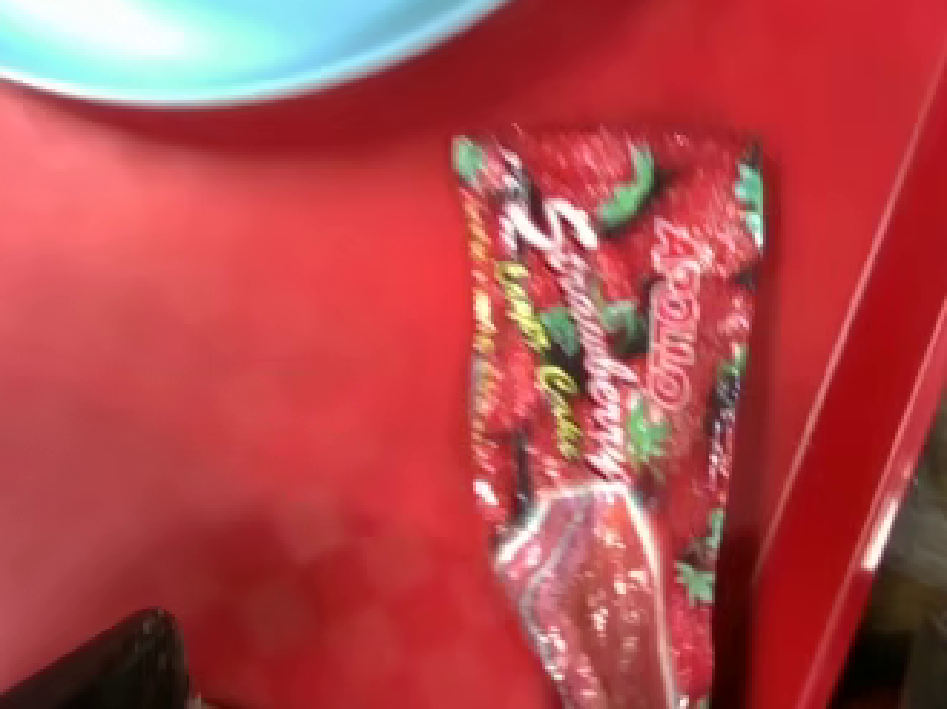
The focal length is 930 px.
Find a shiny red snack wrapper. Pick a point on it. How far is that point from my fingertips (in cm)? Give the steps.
Where the fingertips would meet: at (540, 657), depth: about 9.5 cm
Shiny red snack wrapper: at (604, 463), depth: about 17.3 cm
Forward = object depth - fingertip depth = 17.3 - 9.5 = 7.8 cm
Right of the fingertips: about 1.2 cm
Down from the fingertips: about -0.7 cm
Straight-line distance = sqrt(forward^2 + right^2 + down^2) = sqrt(7.8^2 + 1.2^2 + (-0.7)^2) = 7.9 cm
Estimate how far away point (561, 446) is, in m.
0.17
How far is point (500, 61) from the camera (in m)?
0.18
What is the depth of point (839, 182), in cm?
18.3
